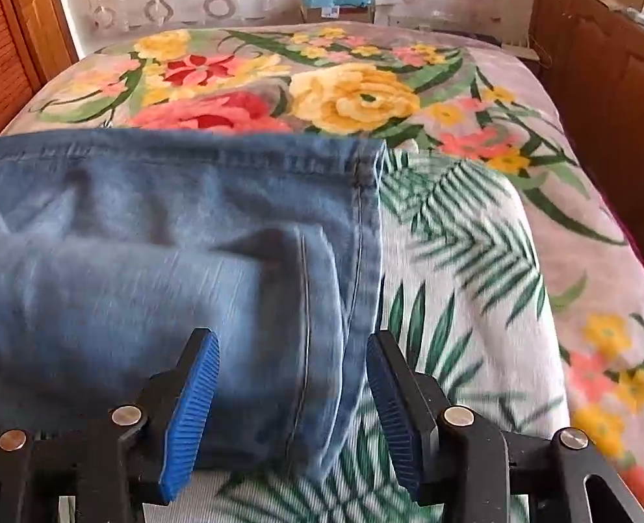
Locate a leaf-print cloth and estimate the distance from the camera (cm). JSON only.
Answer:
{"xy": [458, 264], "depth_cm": 22.3}

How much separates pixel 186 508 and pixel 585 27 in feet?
5.696

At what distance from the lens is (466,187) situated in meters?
0.263

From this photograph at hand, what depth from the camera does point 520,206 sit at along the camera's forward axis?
25.7 centimetres

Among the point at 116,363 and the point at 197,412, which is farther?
the point at 116,363

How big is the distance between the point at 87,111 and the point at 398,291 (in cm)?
91.0

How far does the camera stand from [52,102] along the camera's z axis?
2.616 feet

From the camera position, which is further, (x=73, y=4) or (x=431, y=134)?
(x=73, y=4)

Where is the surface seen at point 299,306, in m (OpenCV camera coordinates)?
(-0.009, 0.018, 0.160)

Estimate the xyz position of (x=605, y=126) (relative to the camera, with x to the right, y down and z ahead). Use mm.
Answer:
(1013, -456, 1117)

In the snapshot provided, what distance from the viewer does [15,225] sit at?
240 mm

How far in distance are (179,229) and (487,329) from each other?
0.621 feet

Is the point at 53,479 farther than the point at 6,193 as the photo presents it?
No

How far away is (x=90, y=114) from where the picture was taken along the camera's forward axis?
0.792m

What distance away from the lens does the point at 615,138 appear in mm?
1068

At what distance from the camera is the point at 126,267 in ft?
0.519

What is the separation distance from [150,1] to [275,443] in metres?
2.098

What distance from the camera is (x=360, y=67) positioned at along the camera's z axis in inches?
36.20
